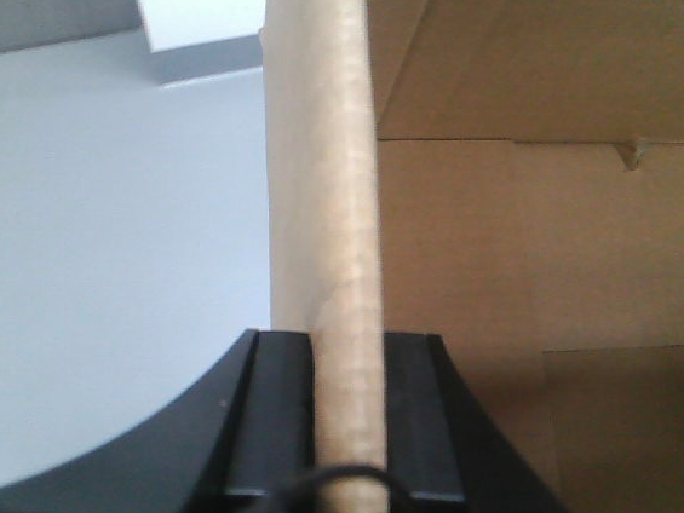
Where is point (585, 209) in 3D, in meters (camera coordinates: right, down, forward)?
(0.148, -0.029, 0.369)

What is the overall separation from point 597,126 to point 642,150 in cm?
4.6

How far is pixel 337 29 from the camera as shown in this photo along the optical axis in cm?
11.3

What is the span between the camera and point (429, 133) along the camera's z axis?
0.343m

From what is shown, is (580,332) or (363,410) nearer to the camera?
(363,410)

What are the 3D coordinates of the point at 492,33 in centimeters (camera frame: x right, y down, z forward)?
(6.5, -9.7, 26.1)

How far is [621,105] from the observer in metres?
0.326

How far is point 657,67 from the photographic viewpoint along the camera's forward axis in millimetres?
299

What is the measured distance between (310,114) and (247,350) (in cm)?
4.8

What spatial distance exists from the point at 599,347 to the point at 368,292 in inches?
11.88

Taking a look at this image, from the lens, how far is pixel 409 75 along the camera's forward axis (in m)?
0.280

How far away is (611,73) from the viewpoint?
299mm

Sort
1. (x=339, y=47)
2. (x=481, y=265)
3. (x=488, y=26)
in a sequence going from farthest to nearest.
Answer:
(x=481, y=265)
(x=488, y=26)
(x=339, y=47)

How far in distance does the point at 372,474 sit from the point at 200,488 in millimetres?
25

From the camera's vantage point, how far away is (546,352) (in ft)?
1.149

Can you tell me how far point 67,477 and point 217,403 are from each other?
0.023m

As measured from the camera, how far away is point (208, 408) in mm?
84

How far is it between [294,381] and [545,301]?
0.945ft

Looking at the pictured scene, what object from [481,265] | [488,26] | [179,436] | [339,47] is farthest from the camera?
[481,265]

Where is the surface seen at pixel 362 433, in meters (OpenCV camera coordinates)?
(0.003, 0.025, 0.086)

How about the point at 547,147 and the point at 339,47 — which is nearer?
the point at 339,47

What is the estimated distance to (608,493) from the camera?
328mm

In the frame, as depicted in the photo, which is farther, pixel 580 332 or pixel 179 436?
pixel 580 332
